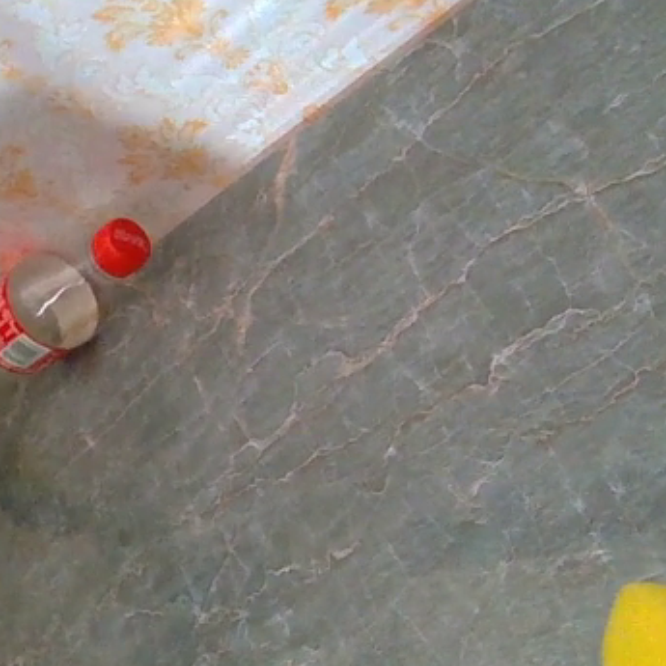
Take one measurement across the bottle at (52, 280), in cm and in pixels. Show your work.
Physical size ≈ 6.0 cm
Edge pixels: (27, 255), (98, 326)
Apparent size = √((98 - 27)² + (326 - 255)²) = 100 px
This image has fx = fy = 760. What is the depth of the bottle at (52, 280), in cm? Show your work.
Distance = focal length · physical size / apparent size = 760 · 6.0 / 100 = 45.6 cm
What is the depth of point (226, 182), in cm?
40.7
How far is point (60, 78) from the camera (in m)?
0.344
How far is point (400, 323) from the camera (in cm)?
29.4
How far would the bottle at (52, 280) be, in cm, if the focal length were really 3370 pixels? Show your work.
Distance = focal length · physical size / apparent size = 3370 · 6.0 / 100 = 202.2 cm
